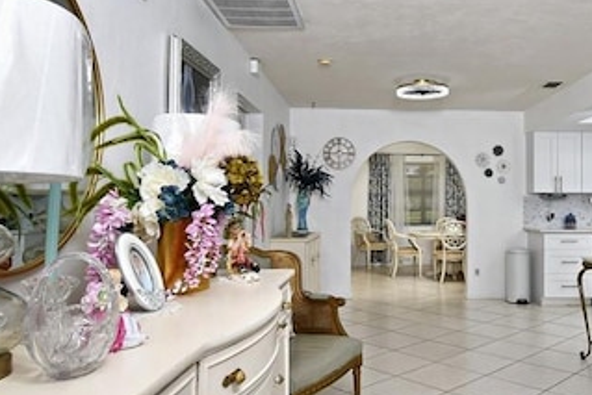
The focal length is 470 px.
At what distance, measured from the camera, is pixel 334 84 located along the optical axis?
4.81 meters

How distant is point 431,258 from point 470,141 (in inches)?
138

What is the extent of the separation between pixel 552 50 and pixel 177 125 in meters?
3.15

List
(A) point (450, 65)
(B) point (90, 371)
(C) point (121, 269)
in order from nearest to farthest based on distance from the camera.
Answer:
(B) point (90, 371)
(C) point (121, 269)
(A) point (450, 65)

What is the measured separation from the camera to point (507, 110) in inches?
228

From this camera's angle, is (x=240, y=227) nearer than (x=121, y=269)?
No

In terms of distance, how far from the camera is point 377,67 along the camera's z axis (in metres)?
4.14

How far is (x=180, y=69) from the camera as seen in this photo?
2489 millimetres

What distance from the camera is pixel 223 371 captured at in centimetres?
120

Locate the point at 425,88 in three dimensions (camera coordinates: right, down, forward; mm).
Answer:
(1286, -1067, 4422)

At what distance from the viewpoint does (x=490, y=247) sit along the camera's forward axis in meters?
5.87

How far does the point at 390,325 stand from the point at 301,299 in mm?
2264

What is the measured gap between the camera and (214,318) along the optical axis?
1.33 meters

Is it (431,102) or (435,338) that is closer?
(435,338)

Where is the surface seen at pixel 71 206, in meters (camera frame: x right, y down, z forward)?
(-0.64, 0.03, 1.59)

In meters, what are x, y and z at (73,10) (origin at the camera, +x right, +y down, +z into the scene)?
(-0.64, -0.57, 1.59)

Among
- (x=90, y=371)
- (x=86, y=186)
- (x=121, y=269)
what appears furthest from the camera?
(x=86, y=186)

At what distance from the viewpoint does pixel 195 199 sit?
1.54 m

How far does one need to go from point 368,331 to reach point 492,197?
2601 millimetres

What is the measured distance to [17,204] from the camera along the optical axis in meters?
1.35

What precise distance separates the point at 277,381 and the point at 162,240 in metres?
0.65

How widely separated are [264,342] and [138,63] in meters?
1.30

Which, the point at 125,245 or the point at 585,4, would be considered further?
the point at 585,4
